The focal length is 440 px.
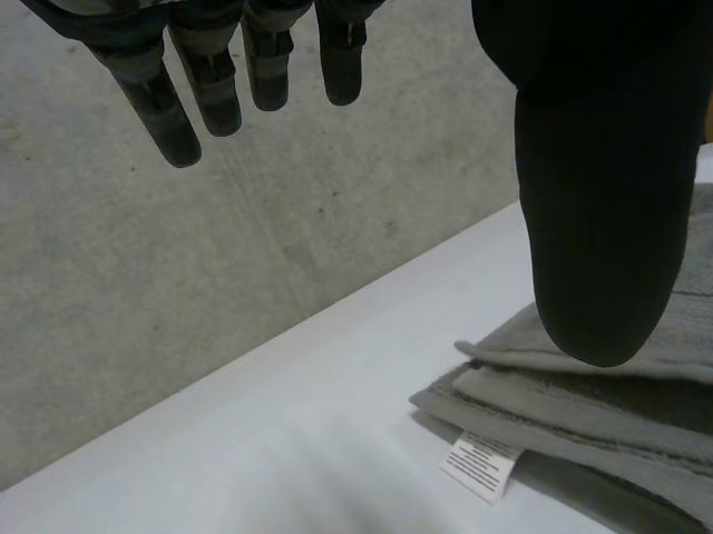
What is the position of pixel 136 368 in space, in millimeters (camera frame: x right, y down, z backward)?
(-317, 141, -623)

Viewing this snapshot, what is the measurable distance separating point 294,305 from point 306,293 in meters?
0.03

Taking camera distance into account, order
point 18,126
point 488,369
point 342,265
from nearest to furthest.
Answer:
point 488,369 < point 18,126 < point 342,265

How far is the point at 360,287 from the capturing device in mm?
768

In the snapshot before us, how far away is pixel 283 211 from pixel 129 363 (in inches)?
12.58

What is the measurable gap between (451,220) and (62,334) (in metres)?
0.67

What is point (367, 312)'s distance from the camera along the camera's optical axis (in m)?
0.61

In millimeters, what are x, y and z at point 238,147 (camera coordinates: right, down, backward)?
(-185, -193, -680)

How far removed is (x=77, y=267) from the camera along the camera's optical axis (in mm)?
591

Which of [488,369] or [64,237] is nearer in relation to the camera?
[488,369]

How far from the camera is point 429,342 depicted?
43.1 cm

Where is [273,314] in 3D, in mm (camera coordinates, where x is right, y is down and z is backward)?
(-136, 70, -706)

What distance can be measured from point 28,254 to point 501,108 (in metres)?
0.86

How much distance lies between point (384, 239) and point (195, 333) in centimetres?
35.5

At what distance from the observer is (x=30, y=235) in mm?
569

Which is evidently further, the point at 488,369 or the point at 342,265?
the point at 342,265

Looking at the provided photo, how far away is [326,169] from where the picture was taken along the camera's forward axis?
0.74 metres

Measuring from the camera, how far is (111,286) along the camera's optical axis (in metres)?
0.61

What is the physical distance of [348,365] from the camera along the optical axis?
47.1cm

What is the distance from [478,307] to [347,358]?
15.4cm

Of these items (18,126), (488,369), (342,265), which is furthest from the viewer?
(342,265)

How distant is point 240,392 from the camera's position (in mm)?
538
